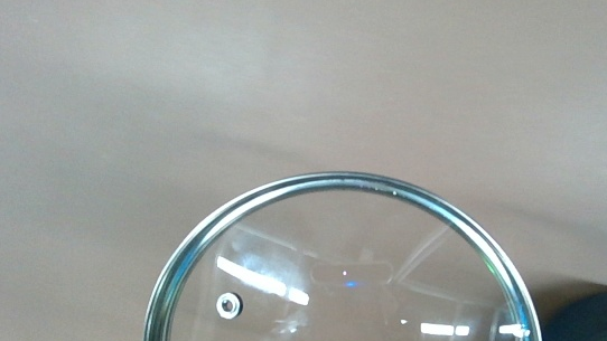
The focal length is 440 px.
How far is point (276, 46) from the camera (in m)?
0.375
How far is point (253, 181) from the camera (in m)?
0.402
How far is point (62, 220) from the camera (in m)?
0.436
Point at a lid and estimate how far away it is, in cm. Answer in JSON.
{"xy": [339, 263], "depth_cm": 39.7}
